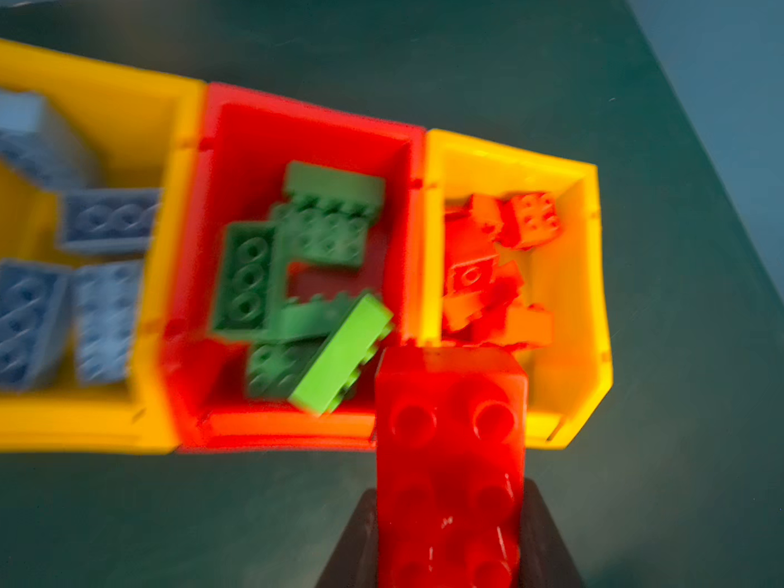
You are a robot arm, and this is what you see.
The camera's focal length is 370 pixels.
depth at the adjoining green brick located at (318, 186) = 25cm.
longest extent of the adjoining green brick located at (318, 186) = 6cm.
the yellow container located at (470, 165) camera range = 25cm.
